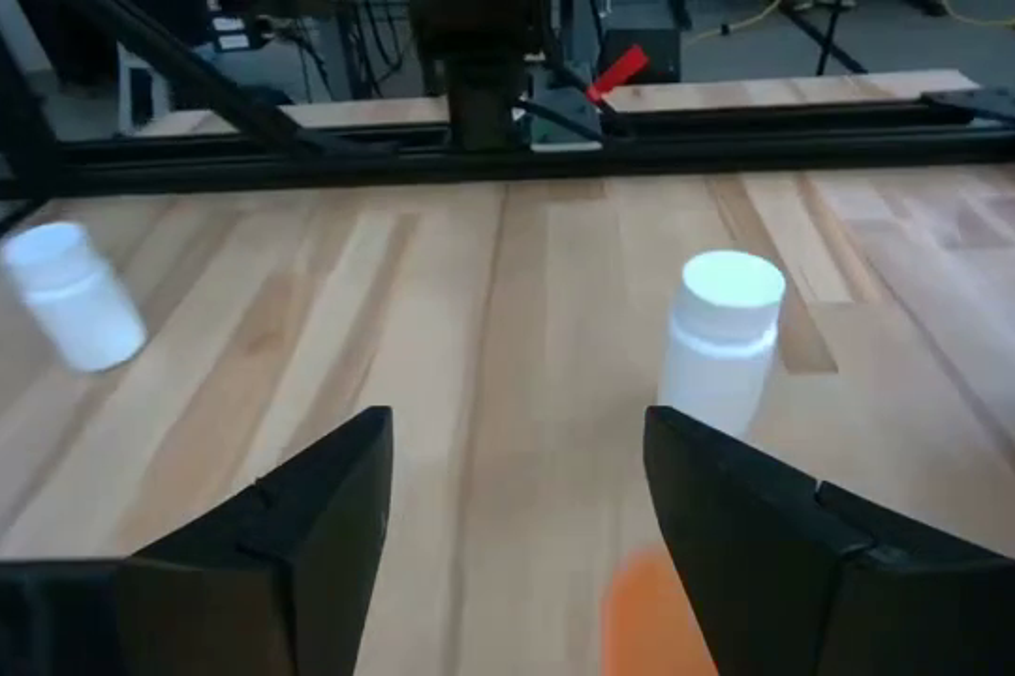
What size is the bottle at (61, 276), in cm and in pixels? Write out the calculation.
Real size ≈ 7.7 cm
Opposite edges: (28, 231), (121, 360)
Apparent size = √((121 - 28)² + (360 - 231)²) = 159 px
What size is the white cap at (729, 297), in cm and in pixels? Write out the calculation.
Real size ≈ 3.3 cm
Opposite edges: (684, 285), (778, 310)
Apparent size = √((778 - 684)² + (310 - 285)²) = 97 px
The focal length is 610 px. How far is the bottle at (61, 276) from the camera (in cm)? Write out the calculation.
Depth = focal length × real size / apparent size = 610 × 7.7 / 159 = 29.5 cm
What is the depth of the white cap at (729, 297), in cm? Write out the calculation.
Depth = focal length × real size / apparent size = 610 × 3.3 / 97 = 20.8 cm
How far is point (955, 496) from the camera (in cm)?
22.5
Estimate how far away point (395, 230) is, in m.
0.416
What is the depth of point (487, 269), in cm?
36.8
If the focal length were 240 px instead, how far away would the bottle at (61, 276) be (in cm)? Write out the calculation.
Depth = focal length × real size / apparent size = 240 × 7.7 / 159 = 11.6 cm
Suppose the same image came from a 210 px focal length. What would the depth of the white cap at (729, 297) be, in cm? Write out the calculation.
Depth = focal length × real size / apparent size = 210 × 3.3 / 97 = 7.1 cm
